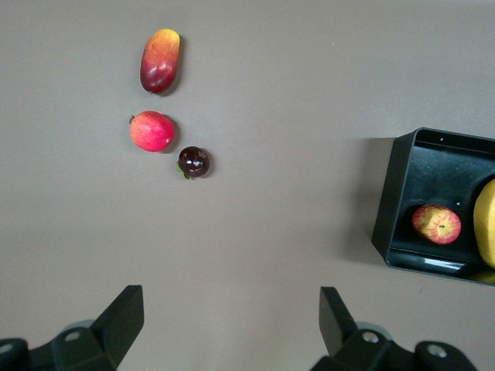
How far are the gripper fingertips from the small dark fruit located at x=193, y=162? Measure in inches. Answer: 16.8
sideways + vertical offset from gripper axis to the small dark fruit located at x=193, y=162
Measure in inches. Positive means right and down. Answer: -3.8, -3.0
